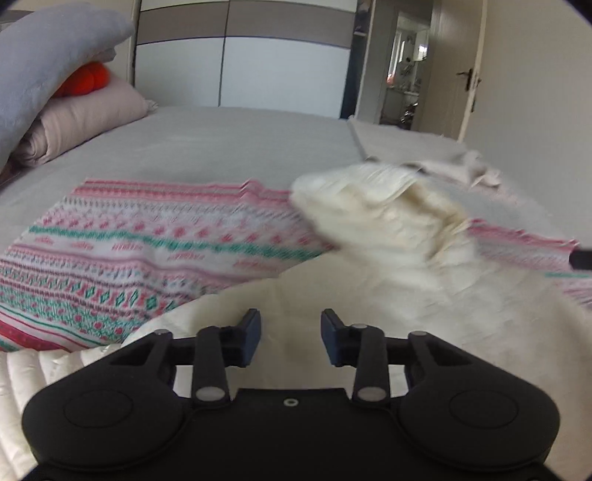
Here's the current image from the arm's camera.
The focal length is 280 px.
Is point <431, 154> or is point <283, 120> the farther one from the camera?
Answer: Point <283, 120>.
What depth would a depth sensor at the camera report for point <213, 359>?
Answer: Roughly 78 millimeters.
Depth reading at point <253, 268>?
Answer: Roughly 254 millimeters.
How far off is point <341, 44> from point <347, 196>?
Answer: Roughly 1789 millimeters.
